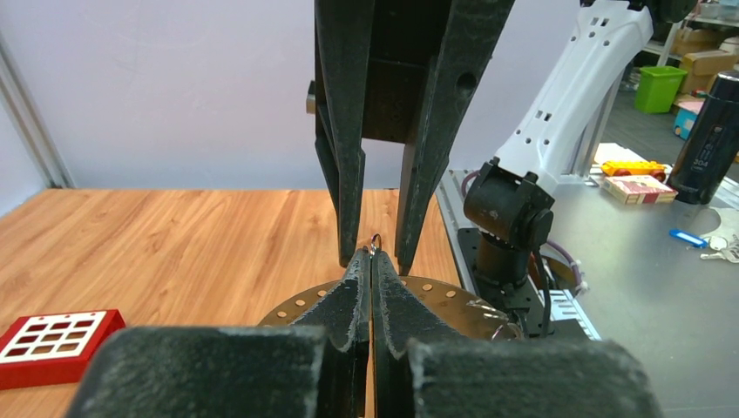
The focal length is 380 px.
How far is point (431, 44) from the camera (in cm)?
15.4
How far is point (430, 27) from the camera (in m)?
0.149
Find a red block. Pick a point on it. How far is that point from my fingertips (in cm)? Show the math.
Where the fingertips would meet: pixel (372, 256), depth ≈ 14.9 cm
Red block: pixel (50, 343), depth ≈ 35.6 cm
Ahead = object depth - fingertip depth = 35.6 - 14.9 = 20.7 cm
Right of the fingertips ≈ -31.0 cm
Down from the fingertips ≈ 10.8 cm
Straight-line distance = sqrt(ahead^2 + right^2 + down^2) = sqrt(20.7^2 + (-31.0)^2 + 10.8^2) = 38.8 cm
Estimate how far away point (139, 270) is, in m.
0.495
